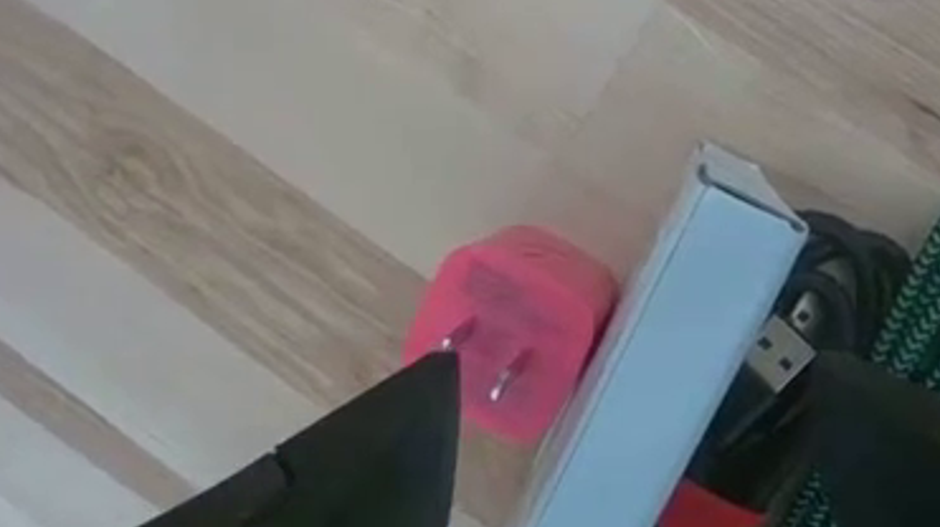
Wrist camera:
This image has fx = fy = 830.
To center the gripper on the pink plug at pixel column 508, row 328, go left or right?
I'd say left.

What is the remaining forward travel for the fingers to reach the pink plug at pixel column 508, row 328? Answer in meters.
0.047 meters.

